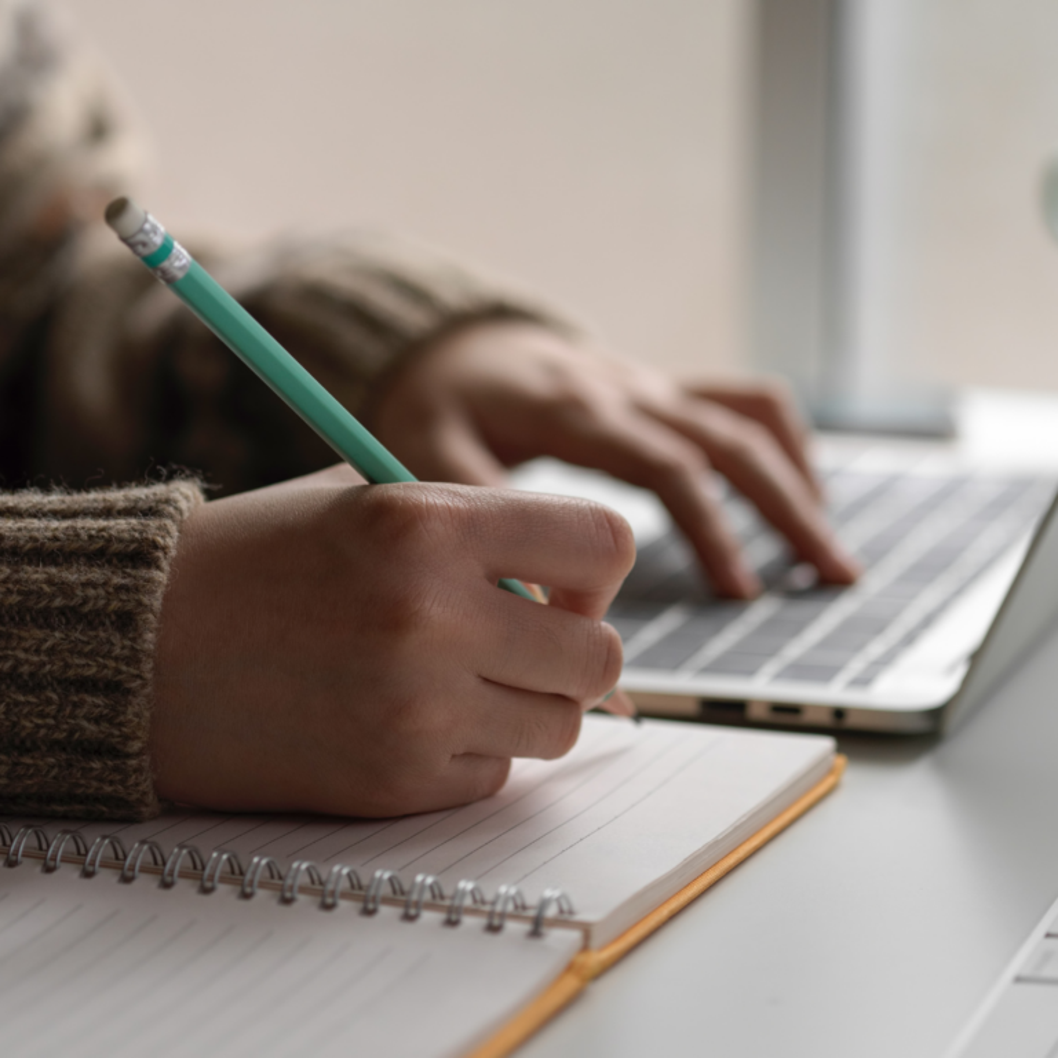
> Kindly provide the distance between the pencil located at [272, 358] and the laptop keyboard located at [823, 617]. (in millimeters) A rough figure will do.
209 millimeters.
> In terms of distance to the camera, which is greater: pixel [170, 864] or the laptop keyboard located at [823, 617]?
The laptop keyboard located at [823, 617].
> Depth of the pencil located at [272, 358] from the viewer? (in millimeters) A rough figure will do.
398 millimeters.
> Depth of pixel [163, 409] from the viewer? (in millimeters) A rough figure will do.
687 millimeters.
> depth of pixel [1006, 699]
(in millimeters) A rough figure will do.
494 millimeters.
